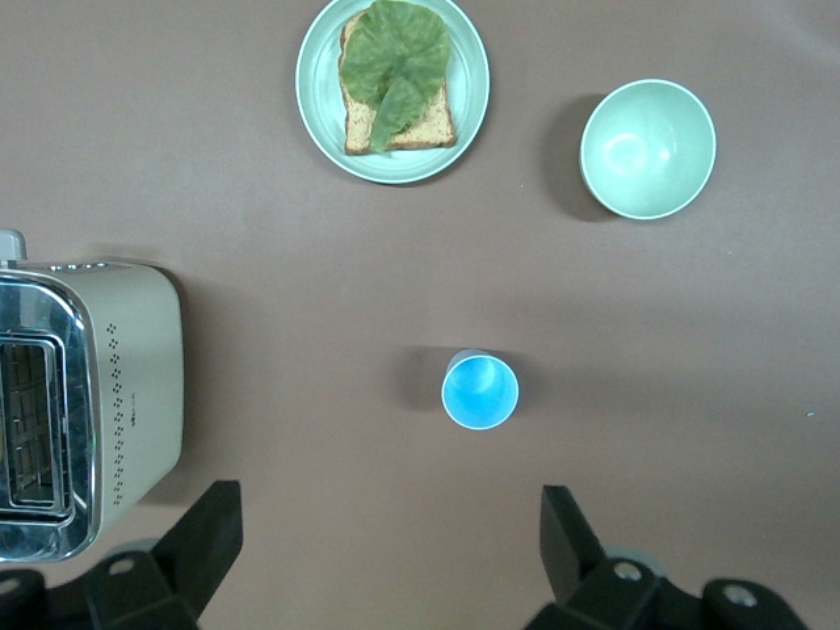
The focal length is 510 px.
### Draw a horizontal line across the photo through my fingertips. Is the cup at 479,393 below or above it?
The cup at 479,393 appears above the fingertips in the photo.

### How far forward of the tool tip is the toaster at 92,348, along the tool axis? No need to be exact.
0.25 m.

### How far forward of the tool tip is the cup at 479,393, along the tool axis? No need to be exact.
0.42 m.

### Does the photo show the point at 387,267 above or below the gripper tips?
The point at 387,267 appears above the gripper tips in the photo.

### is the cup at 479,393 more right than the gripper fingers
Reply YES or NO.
YES

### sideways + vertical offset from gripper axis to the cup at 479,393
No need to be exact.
You'd move 0.07 m to the right and 0.06 m down.

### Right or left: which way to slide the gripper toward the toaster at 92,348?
Pretty sure it's left.

